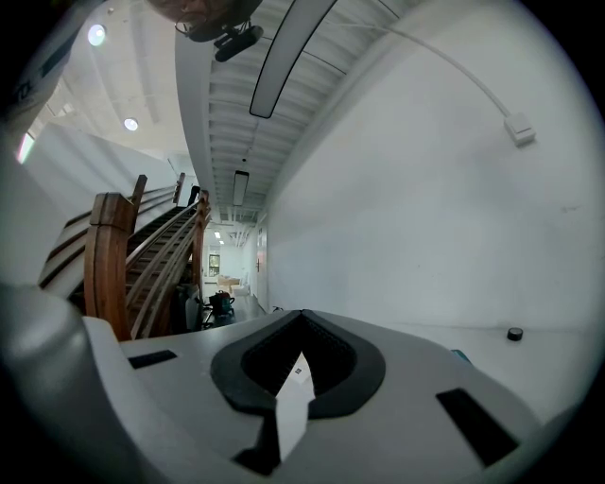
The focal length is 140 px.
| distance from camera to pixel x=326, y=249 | 101.0 centimetres |
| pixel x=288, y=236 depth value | 166.9 centimetres |
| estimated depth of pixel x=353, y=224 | 79.0 centimetres |
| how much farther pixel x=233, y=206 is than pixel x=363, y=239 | 251.6 centimetres |
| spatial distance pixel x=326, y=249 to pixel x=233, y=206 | 304.1 centimetres |
